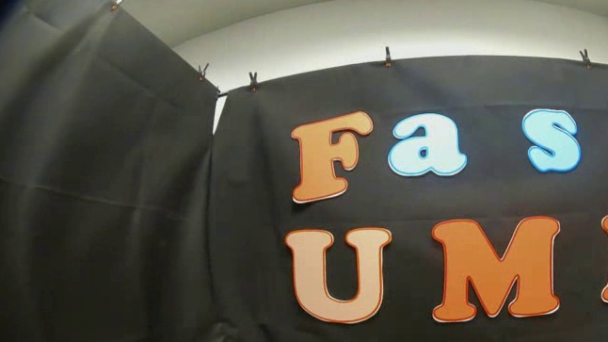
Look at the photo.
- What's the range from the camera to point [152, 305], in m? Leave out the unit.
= 0.603
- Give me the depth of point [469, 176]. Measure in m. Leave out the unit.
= 0.627
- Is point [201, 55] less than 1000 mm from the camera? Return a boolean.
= false
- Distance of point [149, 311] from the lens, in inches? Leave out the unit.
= 23.0
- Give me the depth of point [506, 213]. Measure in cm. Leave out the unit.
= 56.1
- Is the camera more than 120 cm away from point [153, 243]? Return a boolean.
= false
